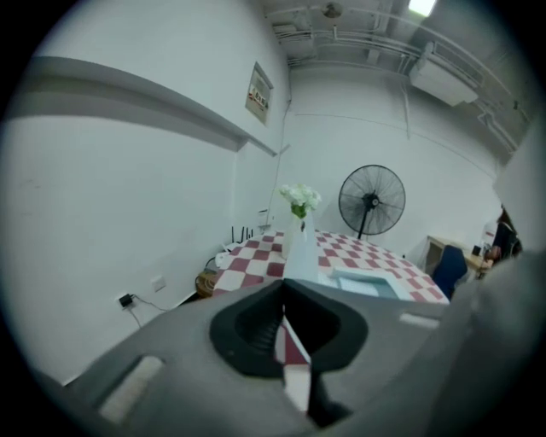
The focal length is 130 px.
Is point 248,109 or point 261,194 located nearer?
point 248,109

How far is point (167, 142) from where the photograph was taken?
0.54 m

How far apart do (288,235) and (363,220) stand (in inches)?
49.46

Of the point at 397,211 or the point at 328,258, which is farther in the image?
the point at 397,211

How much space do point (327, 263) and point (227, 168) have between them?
42.61 inches

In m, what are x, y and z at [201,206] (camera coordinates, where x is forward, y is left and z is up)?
(0.899, 0.596, 0.083)

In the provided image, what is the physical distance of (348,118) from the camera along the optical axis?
1.34 metres

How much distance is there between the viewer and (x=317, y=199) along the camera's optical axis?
18.29 inches

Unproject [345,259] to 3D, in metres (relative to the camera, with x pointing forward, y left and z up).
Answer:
(0.569, -0.322, -0.209)

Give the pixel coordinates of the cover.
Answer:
[301,255]

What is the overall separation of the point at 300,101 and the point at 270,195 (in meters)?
1.46

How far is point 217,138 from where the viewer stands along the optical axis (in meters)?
0.89

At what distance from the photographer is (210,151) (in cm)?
85.6

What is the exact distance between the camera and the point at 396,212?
1.14 metres

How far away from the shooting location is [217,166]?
38.14 inches

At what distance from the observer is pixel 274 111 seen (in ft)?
4.21

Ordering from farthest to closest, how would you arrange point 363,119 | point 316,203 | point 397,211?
point 363,119 → point 397,211 → point 316,203

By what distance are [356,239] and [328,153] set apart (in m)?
1.20
